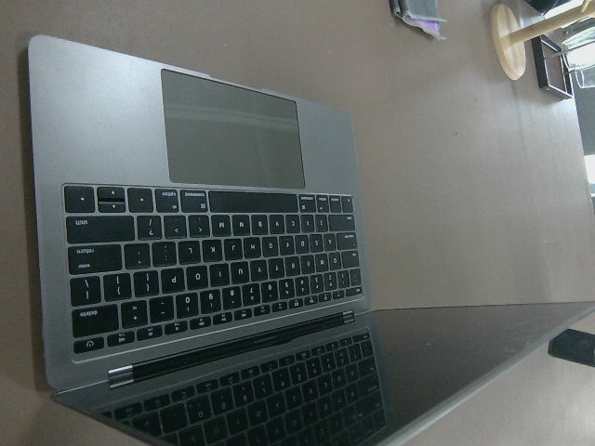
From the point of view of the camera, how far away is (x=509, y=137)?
32.00 inches

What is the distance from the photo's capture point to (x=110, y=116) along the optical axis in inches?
11.28

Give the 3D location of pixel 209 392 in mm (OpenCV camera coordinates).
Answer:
(-42, 80, 207)

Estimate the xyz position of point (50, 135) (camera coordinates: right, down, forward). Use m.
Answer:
(-0.149, -0.055, 0.260)

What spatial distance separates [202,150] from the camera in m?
0.332

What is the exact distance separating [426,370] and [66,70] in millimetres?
271

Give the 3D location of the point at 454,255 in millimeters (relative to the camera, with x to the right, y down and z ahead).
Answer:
(219, 43, 608)

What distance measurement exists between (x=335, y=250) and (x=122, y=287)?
0.686 feet

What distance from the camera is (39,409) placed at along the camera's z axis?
0.245 meters

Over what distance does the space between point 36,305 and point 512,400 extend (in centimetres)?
69.4

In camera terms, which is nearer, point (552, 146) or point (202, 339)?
point (202, 339)

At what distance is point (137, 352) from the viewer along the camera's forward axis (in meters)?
0.279

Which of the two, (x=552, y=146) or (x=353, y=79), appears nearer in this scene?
(x=353, y=79)

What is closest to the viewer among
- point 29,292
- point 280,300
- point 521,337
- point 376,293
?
point 521,337

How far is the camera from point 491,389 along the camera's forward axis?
0.636 meters

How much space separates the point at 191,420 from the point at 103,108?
21.3 cm

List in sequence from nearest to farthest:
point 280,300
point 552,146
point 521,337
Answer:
1. point 521,337
2. point 280,300
3. point 552,146

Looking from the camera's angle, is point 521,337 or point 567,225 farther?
point 567,225

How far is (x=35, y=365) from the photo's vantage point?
0.247m

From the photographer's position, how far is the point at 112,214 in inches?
11.02

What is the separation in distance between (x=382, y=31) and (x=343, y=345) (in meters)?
0.431

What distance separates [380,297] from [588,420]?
0.804m

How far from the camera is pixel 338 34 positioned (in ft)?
1.595
